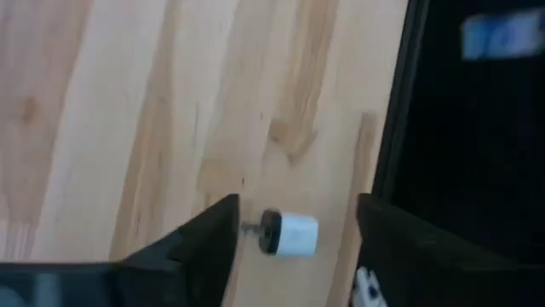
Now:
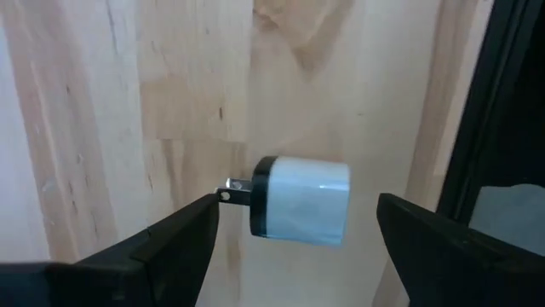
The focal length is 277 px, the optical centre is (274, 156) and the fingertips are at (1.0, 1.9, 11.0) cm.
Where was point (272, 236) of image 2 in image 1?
[280, 253]
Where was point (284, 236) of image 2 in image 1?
[287, 253]
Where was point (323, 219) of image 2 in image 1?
[304, 244]
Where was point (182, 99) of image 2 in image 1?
[223, 171]
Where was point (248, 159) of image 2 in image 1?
[254, 209]
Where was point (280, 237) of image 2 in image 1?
[284, 254]
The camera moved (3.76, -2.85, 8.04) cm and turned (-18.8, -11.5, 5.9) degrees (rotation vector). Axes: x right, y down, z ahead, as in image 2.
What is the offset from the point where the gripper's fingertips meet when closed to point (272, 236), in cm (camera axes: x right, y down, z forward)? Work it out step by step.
In image 1: (280, 253)
Lens distortion: small
Corrected for the turn = (280, 253) rotated by (18.8, 11.5, -5.9) degrees = (340, 156)
Shift in y = 156 - 236 = -80 px
Pixels from centre = 156 - 156 = 0 px
Depth = (focal length × move down - pixels from centre × move ahead) / shift = (277 × (-2.85) - 0 × 8.04) / (-80) = (-789.45 - 0) / (-80) = -789.45 / (-80) = 9.9 cm
Right of the camera = (x - centre x) × depth / focal length = (272 - 274) × 9.9 / 277 = -0.1 cm
Down from the camera = (y - centre y) × depth / focal length = (236 - 156) × 9.9 / 277 = 2.9 cm
Offset = (right, down, depth) - fingertips = (-0.1, 2.9, 9.9) - (1.0, 1.9, 11.0) = (-1.1, 1.0, -1.1) cm
Between the fingers? yes
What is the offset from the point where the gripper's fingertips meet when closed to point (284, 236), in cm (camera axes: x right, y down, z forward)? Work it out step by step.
In image 1: (287, 253)
Lens distortion: small
Corrected for the turn = (287, 253) rotated by (18.8, 11.5, -5.9) degrees = (347, 155)
Shift in y = 155 - 236 = -81 px
Pixels from centre = 155 - 156 = -1 px
Depth = (focal length × move down - pixels from centre × move ahead) / shift = (277 × (-2.85) - (-1) × 8.04) / (-81) = (-789.45 - (-8.04)) / (-81) = -781.41 / (-81) = 9.6 cm
Right of the camera = (x - centre x) × depth / focal length = (284 - 274) × 9.6 / 277 = 0.3 cm
Down from the camera = (y - centre y) × depth / focal length = (236 - 156) × 9.6 / 277 = 2.8 cm
Offset = (right, down, depth) - fingertips = (0.3, 2.8, 9.6) - (1.0, 1.9, 11.0) = (-0.7, 0.9, -1.4) cm
Between the fingers? yes
